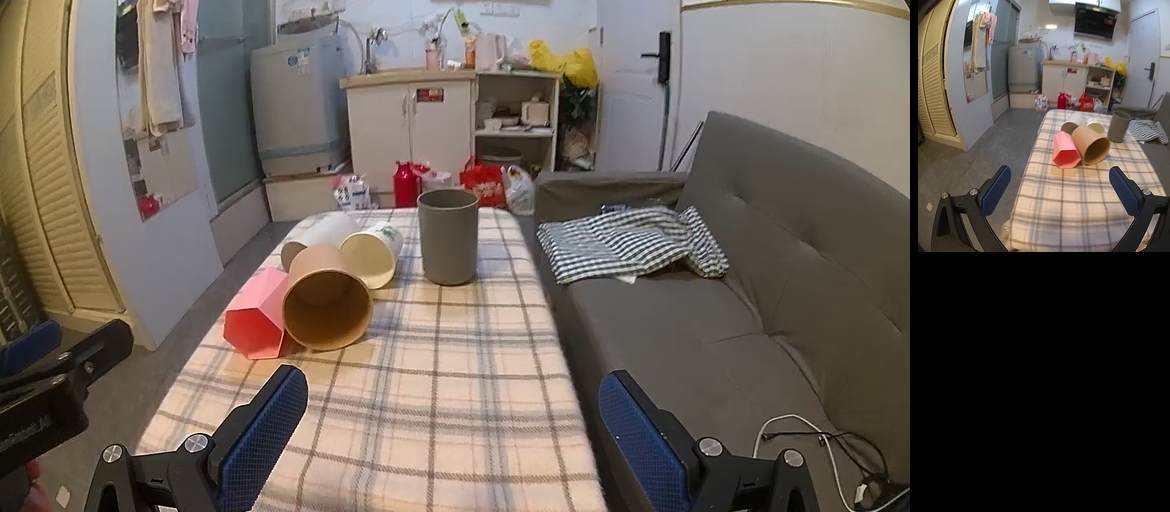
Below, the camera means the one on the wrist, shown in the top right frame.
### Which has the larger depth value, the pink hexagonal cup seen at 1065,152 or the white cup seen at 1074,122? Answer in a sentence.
Of the two, the pink hexagonal cup seen at 1065,152 and the white cup seen at 1074,122, the farther is the white cup.

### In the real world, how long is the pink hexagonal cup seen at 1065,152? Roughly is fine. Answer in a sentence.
At full length, the pink hexagonal cup seen at 1065,152 measures close to 4 inches.

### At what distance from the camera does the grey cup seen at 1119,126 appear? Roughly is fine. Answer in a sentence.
Looking through the camera, the grey cup seen at 1119,126 is about 15 inches away.

